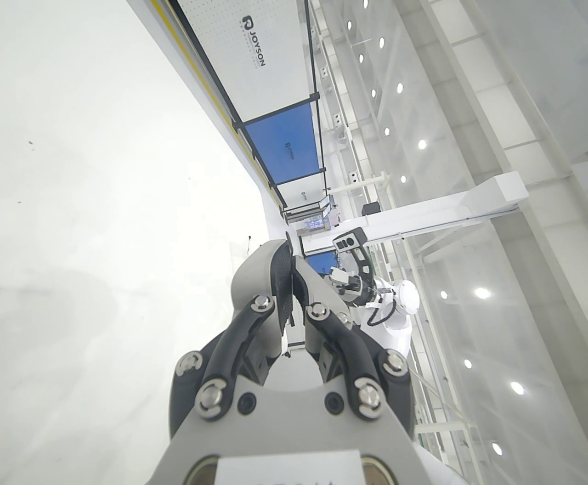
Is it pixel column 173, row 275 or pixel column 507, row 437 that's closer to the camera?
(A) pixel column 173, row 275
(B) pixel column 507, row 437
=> (A) pixel column 173, row 275
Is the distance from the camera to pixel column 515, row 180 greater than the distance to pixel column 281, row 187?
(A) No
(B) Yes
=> (A) No
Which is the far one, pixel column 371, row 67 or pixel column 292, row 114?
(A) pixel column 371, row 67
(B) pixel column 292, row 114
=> (A) pixel column 371, row 67
